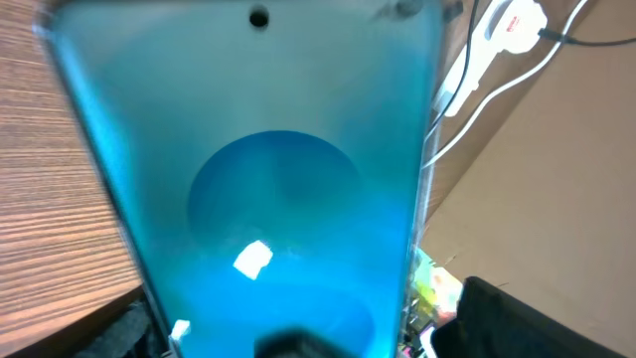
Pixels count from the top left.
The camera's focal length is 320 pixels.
Operator: In the end effector's frame, where vertically is the phone compared with the gripper's line of pointing?
Robot: up: 0.057 meters
Operator: What's the sideways correction so the jaws line up with the phone?
Robot: left: 0.013 meters
Operator: How far away from the viewer does the phone sit?
Robot: around 0.065 meters
